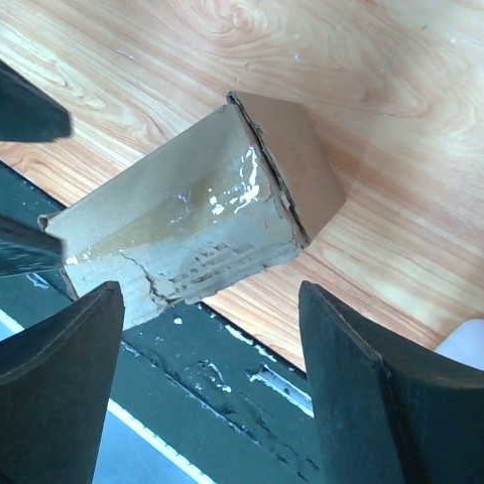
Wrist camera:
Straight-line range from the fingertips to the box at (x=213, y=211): 3.0 centimeters.
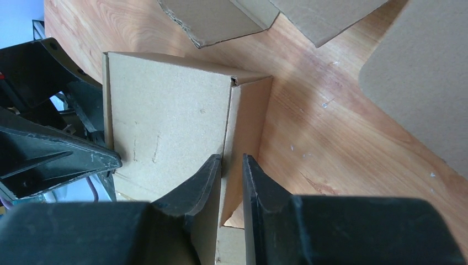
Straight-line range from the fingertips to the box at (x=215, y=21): 9.1 centimeters.
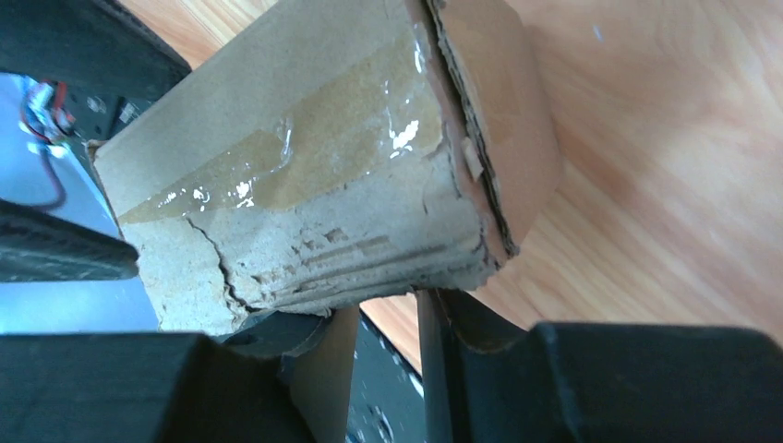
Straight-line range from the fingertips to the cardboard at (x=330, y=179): 7.5 centimeters.
